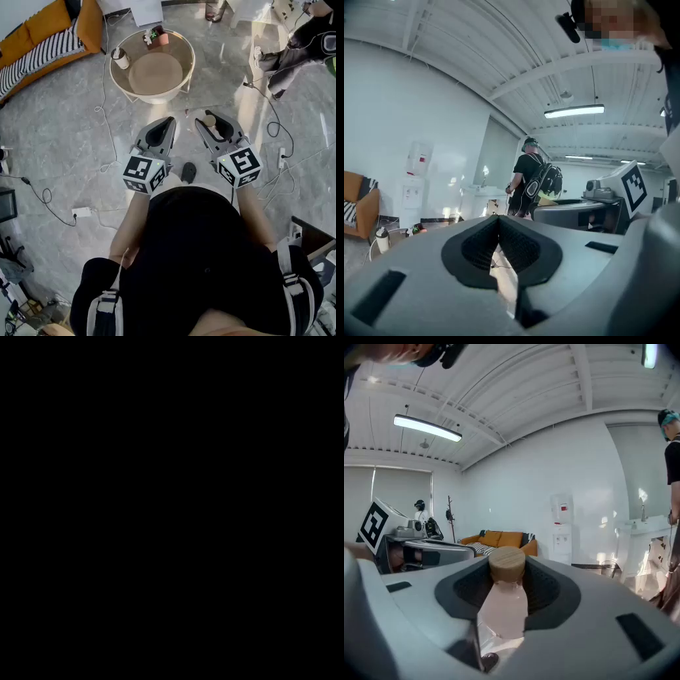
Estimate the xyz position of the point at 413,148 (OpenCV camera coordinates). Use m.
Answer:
(-1.257, -0.252, 0.904)

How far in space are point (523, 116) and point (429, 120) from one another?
234.7 centimetres

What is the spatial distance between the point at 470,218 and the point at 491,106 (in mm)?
2467

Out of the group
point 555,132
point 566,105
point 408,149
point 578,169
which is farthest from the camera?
point 578,169

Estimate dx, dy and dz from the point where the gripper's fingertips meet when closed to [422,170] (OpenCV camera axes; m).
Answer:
(-1.229, -0.015, 0.953)

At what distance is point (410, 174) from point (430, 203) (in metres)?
0.684

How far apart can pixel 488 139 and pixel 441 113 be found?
1.210 meters

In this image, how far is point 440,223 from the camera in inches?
56.01

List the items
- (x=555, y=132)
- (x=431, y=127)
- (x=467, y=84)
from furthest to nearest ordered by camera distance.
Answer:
(x=555, y=132) → (x=467, y=84) → (x=431, y=127)

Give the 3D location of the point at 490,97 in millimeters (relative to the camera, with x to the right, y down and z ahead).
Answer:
(-415, -1517, 1835)

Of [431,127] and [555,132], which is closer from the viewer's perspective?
[431,127]

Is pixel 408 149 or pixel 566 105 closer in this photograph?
pixel 408 149

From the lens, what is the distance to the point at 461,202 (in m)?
1.723

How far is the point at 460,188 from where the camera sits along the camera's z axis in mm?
1771

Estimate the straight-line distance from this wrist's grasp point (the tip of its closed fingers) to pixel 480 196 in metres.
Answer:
1.641

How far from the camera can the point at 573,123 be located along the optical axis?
245.8 cm

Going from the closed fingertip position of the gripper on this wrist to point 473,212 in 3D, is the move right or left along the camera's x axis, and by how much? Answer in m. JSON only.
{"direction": "left", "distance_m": 0.622}

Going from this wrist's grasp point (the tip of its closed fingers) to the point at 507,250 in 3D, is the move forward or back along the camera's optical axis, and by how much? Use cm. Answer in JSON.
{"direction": "back", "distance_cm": 2.4}

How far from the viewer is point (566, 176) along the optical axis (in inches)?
194.70

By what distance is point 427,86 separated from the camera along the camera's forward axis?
3.314ft

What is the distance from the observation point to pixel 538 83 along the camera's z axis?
5.002 ft

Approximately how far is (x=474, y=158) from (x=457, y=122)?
2.614ft

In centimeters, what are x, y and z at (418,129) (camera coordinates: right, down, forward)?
(-141.4, -59.7, 106.3)

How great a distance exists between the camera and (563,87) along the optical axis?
148.2cm

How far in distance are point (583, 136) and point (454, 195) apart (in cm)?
402.5

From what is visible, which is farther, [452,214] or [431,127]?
[452,214]

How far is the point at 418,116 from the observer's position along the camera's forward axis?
102.2 centimetres
